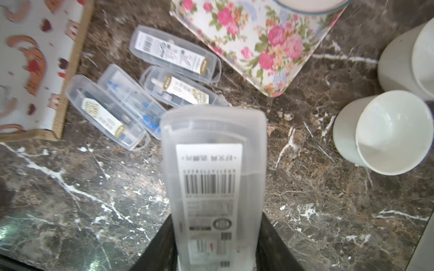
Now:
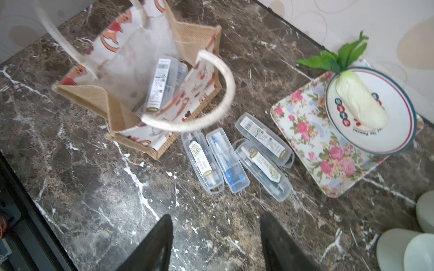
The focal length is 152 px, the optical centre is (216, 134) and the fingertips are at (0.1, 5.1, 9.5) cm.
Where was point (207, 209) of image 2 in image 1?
[142, 168]
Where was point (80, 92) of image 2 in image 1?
out of view
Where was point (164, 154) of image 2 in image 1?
[64, 130]
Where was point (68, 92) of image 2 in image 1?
out of view
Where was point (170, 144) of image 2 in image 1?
[64, 115]
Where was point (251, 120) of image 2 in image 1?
[149, 34]
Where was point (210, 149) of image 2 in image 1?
[112, 99]
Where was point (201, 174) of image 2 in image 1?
[114, 135]
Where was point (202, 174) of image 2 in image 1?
[114, 135]
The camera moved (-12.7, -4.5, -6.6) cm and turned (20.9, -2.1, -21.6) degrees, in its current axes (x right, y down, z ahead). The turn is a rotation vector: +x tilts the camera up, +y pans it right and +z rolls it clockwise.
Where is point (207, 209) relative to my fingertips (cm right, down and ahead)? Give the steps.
Same point in image 1: (142, 168)
Lens distortion: small
Without the rotation = (142, 168) rotated by (-20.9, 2.1, 21.6) degrees = (121, 197)
Shift in x = 121 - 207 = -86 px
Pixels from centre = 121 - 216 = -95 px
Depth = (focal length * move right - pixels from centre * move ahead) / shift = (152 * (-12.7) - (-95) * (-6.6)) / (-86) = (-1930.4 - 627) / (-86) = -2557.4 / (-86) = 29.7 cm
Right of the camera ~ -1.7 cm
Down from the camera ~ 13.7 cm
Offset = (right, down, depth) - fingertips = (-1.7, 13.7, 29.7) - (0.1, 5.1, 9.5) = (-1.8, 8.6, 20.2) cm
Would closing now pinch that exact spot? no
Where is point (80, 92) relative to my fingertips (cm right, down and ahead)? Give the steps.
Same point in image 1: out of view, so can't triangulate
Depth ~ 21.3 cm
Right of the camera ~ -19.0 cm
Down from the camera ~ -5.5 cm
Offset = (right, down, depth) - fingertips = (-19.0, -5.5, 21.3) - (0.1, 5.1, 9.5) = (-19.1, -10.6, 11.8) cm
Would closing now pinch that exact spot? no
